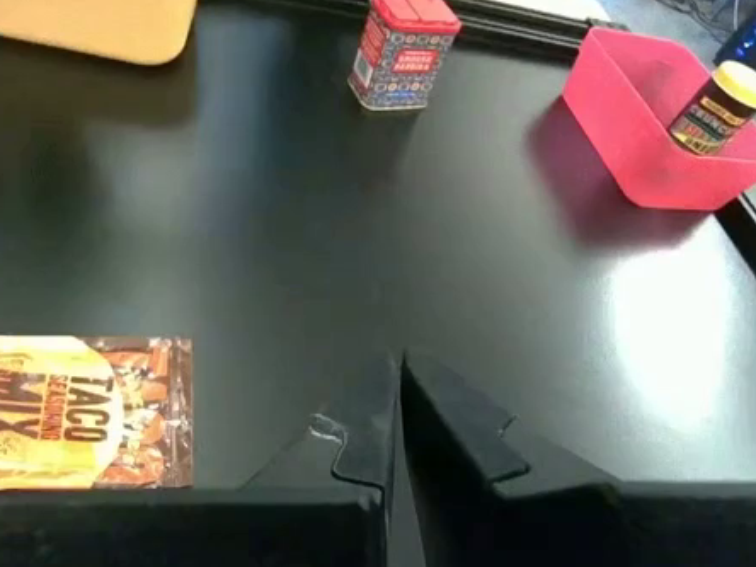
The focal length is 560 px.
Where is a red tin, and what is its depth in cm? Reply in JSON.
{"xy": [406, 50], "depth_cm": 43.5}
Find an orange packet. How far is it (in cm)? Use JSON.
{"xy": [36, 411], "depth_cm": 24.8}
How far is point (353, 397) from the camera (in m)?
0.08
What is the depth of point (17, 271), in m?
0.30
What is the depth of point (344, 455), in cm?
6.5
